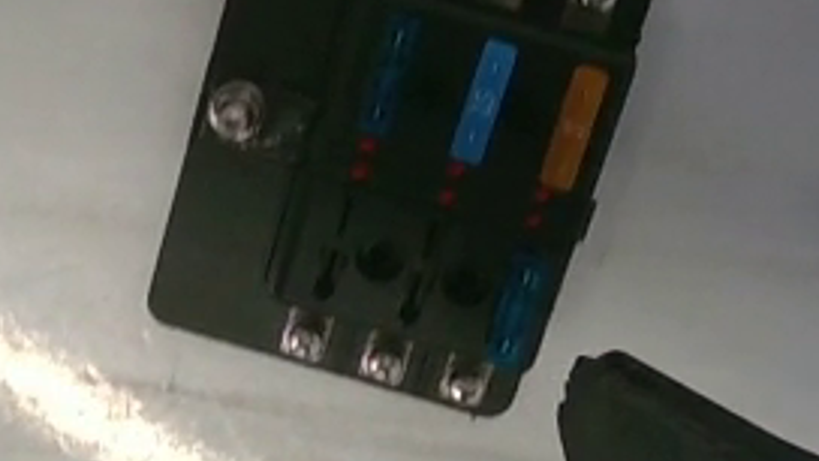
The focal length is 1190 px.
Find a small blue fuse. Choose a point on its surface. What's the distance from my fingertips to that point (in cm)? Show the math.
Where the fingertips would meet: at (216, 375), depth ≈ 14.9 cm
Small blue fuse: at (498, 58), depth ≈ 18.6 cm
Ahead = object depth - fingertip depth = 18.6 - 14.9 = 3.7 cm
Right of the fingertips ≈ 4.3 cm
Down from the fingertips ≈ -4.5 cm
Straight-line distance = √(ahead² + right² + down²) = √(3.7² + 4.3² + (-4.5)²) = 7.2 cm
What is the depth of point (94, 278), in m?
0.229
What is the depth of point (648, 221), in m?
0.218
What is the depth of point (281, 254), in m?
0.213
